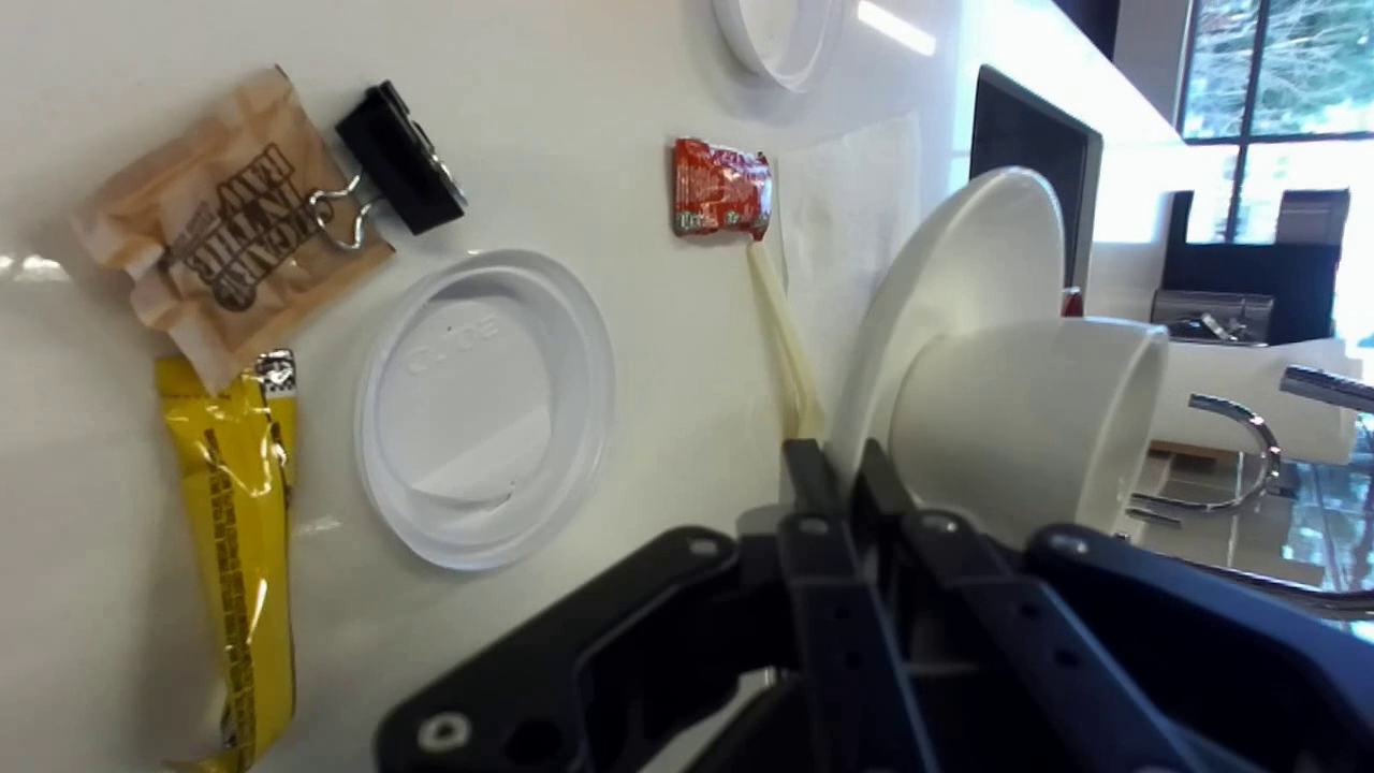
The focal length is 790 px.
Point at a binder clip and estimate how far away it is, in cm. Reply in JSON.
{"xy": [383, 137], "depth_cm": 18.9}
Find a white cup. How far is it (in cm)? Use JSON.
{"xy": [1018, 441], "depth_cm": 17.3}
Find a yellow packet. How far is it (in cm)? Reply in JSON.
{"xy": [231, 427], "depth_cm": 17.2}
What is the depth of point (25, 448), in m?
0.150
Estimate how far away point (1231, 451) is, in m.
1.308
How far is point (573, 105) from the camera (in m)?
0.254
